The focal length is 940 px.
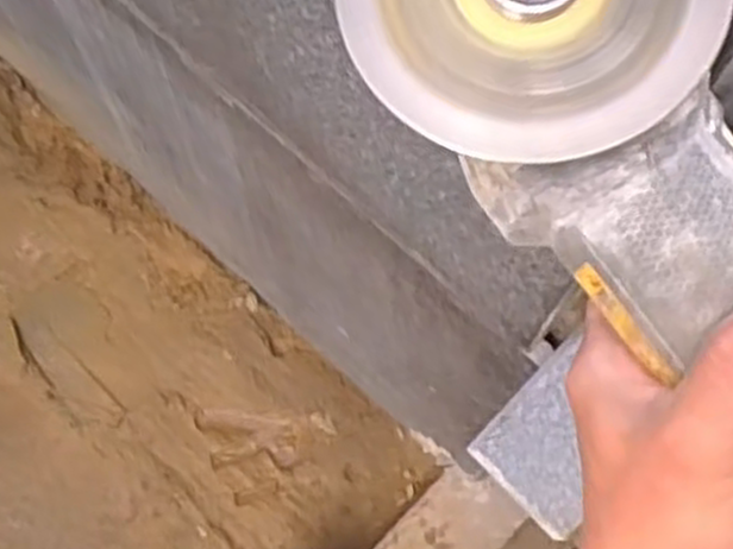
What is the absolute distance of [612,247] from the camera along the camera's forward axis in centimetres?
28.2

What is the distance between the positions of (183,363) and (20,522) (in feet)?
1.008

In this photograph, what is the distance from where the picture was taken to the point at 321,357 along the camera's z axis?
1299 millimetres

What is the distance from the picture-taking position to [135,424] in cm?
127.3

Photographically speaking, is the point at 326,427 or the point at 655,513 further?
the point at 326,427

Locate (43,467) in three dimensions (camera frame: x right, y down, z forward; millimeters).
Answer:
(-443, 265, 1254)

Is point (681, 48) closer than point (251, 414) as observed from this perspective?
Yes

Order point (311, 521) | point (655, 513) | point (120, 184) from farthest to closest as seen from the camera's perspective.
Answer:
point (120, 184) > point (311, 521) > point (655, 513)

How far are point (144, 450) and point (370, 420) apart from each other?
0.313 meters

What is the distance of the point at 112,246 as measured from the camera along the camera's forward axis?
4.471 ft

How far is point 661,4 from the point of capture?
10.63 inches

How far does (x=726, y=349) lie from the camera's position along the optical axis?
254 millimetres

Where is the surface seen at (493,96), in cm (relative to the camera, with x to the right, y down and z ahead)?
(3.5, -4.9, 26.8)

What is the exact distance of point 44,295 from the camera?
133.8 centimetres

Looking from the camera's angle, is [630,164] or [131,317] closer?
[630,164]

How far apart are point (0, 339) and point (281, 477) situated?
44.5cm

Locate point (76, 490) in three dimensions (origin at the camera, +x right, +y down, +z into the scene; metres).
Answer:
(-0.394, 0.293, 1.244)

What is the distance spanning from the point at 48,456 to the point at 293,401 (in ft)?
1.131

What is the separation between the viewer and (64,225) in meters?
1.378

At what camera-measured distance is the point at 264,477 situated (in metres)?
1.254

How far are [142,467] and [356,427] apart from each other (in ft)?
0.978

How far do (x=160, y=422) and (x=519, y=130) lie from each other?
42.84 inches

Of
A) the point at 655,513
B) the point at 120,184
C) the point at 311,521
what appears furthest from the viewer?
the point at 120,184
